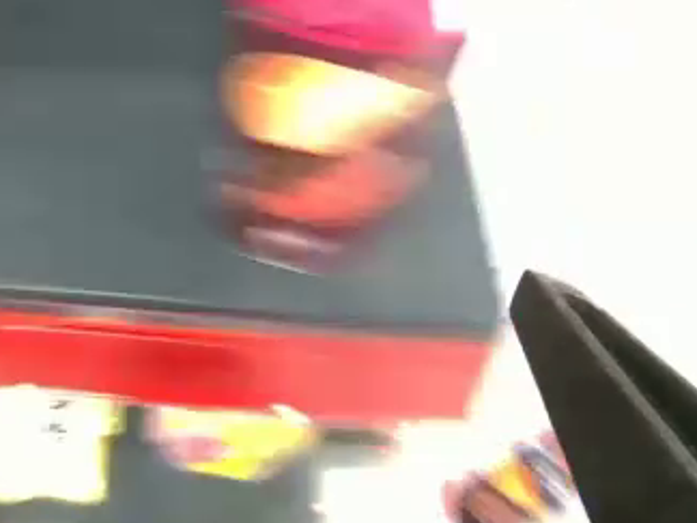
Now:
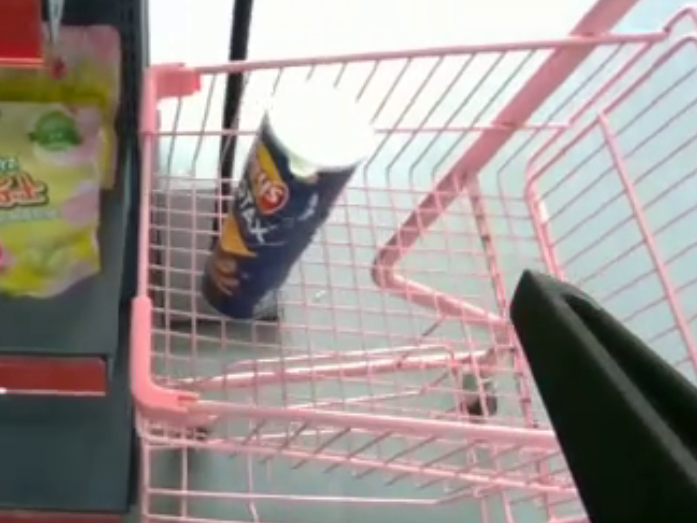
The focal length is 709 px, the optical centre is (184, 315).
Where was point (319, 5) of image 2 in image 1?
hidden
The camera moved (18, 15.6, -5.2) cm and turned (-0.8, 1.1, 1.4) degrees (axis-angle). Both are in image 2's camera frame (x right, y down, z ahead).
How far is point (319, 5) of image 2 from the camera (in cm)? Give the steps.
In image 1: hidden, so can't triangulate
Depth by eye ≈ 183.0 cm
